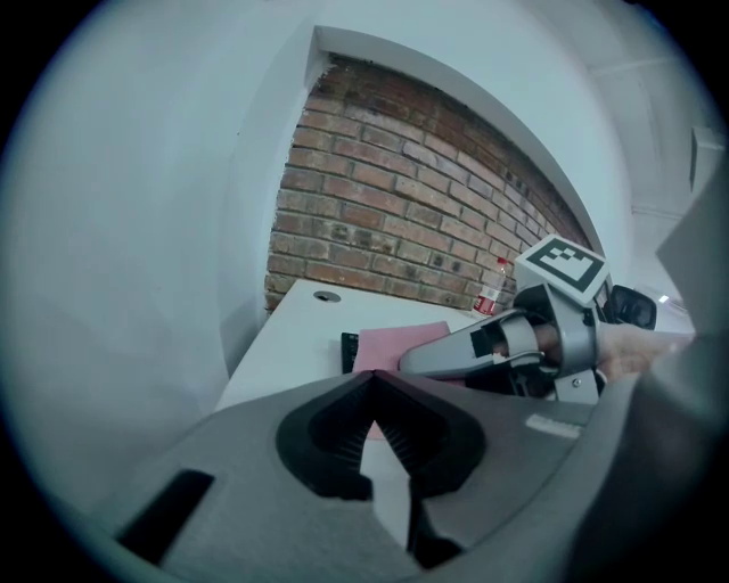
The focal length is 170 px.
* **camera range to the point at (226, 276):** 11 inches
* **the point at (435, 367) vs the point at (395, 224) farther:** the point at (395, 224)
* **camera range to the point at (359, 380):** 4 inches
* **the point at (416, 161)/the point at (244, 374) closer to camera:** the point at (244, 374)
